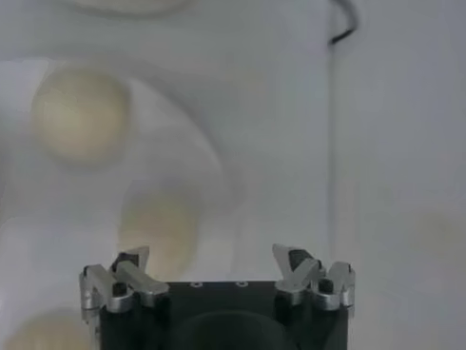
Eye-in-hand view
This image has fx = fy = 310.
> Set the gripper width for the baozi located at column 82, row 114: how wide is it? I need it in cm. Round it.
That'd be about 9 cm.
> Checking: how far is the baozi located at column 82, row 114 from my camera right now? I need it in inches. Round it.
12 in from the camera.
